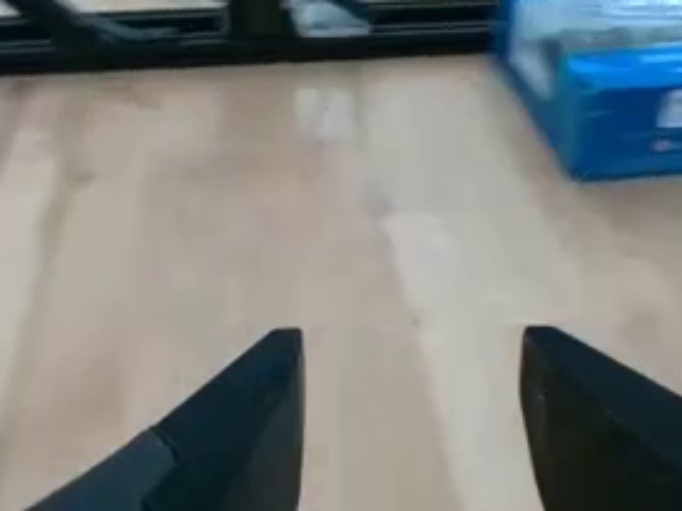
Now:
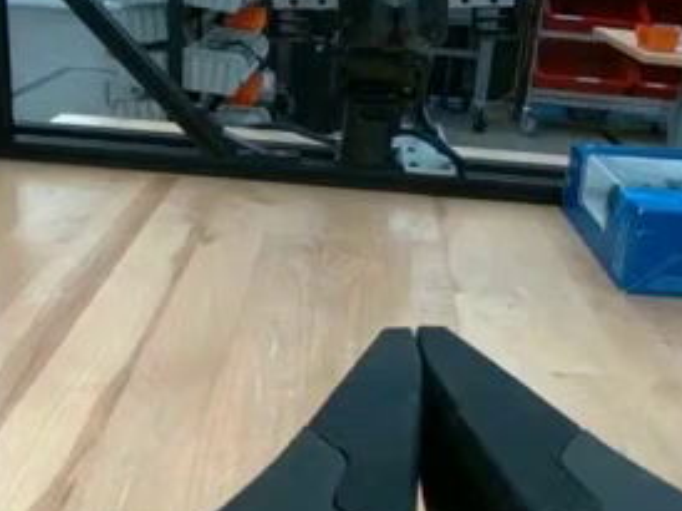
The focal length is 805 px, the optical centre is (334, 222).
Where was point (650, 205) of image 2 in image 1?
[603, 81]
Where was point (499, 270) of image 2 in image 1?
[430, 169]
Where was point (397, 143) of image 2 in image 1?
[291, 4]
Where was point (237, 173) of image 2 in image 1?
[107, 65]
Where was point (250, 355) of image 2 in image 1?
[153, 369]
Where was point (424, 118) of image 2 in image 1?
out of view
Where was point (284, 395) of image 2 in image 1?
hidden
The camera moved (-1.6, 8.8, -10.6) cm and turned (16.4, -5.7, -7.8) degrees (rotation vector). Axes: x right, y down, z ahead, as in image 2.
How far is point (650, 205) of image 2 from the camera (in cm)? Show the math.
In image 1: (603, 81)
Lens distortion: small
Without the rotation = (603, 81) rotated by (-16.4, 5.7, 7.8) degrees = (696, 357)
Shift in y = 357 − 205 = 152 px
Pixels from centre = 357 − 222 = 135 px
Depth = (focal length × move down − pixels from centre × move ahead) / shift = (805 × 8.8 − 135 × (-10.6)) / 152 = (7084 − (-1431)) / 152 = 8515 / 152 = 56.0 cm
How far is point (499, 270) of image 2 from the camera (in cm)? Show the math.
In image 1: (430, 169)
Lens distortion: small
Without the rotation = (430, 169) rotated by (-16.4, 5.7, 7.8) degrees = (507, 423)
Shift in y = 423 − 270 = 153 px
Pixels from centre = 423 − 222 = 201 px
Depth = (focal length × move down − pixels from centre × move ahead) / shift = (805 × 8.8 − 201 × (-10.6)) / 153 = (7084 − (-2130.6)) / 153 = 9214.6 / 153 = 60.2 cm
